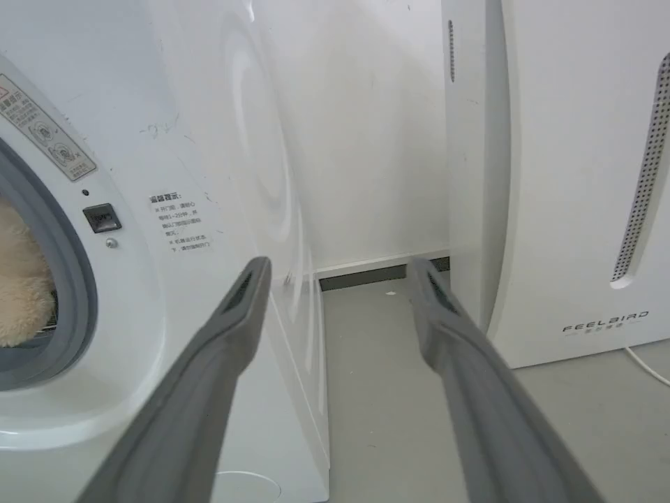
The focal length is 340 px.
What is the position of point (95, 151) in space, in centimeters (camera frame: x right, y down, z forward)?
(-15.8, -6.6, 22.4)

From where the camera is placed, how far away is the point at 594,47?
345 mm

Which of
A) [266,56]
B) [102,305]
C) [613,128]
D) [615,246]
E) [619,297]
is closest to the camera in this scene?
[102,305]

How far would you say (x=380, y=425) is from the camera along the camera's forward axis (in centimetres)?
59.2

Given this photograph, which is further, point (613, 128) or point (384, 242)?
point (384, 242)

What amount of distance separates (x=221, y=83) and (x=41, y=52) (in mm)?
147

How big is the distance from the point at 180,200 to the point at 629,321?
27.67 inches

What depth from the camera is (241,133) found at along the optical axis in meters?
0.357

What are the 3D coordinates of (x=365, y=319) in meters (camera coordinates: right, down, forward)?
(0.073, 0.162, 0.822)

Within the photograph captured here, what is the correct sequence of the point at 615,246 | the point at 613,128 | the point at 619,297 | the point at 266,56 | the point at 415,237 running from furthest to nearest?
the point at 415,237, the point at 266,56, the point at 619,297, the point at 615,246, the point at 613,128

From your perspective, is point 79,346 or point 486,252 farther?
point 486,252

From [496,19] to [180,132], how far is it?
352mm

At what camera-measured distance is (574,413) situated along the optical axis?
54.7cm

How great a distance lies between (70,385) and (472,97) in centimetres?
59.1

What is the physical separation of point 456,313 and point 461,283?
2.021ft

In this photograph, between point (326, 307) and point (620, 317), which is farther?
point (326, 307)

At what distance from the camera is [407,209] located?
0.831m

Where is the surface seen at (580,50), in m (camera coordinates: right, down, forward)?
(0.255, -0.209, 0.347)

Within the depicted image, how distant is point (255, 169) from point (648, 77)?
44.3 cm

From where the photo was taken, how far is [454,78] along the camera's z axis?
0.494 meters

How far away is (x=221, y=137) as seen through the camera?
0.283 meters

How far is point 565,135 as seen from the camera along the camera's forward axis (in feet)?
1.273

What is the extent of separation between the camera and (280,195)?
1.715 feet
